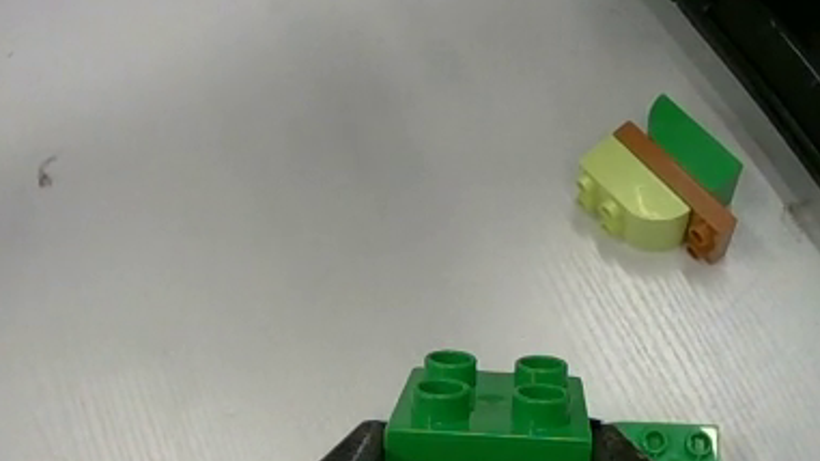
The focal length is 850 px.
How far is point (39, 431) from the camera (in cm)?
37.1
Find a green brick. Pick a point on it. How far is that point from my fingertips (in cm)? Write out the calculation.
Where the fingertips would meet: at (485, 440), depth: about 14.9 cm
Green brick: at (485, 449), depth: about 12.7 cm
Forward = object depth - fingertip depth = 12.7 - 14.9 = -2.2 cm
Right of the fingertips: about 0.0 cm
Down from the fingertips: about -0.2 cm
Straight-line distance = sqrt(forward^2 + right^2 + down^2) = sqrt((-2.2)^2 + 0.0^2 + (-0.2)^2) = 2.2 cm
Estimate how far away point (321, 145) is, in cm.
40.5
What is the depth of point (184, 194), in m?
0.404
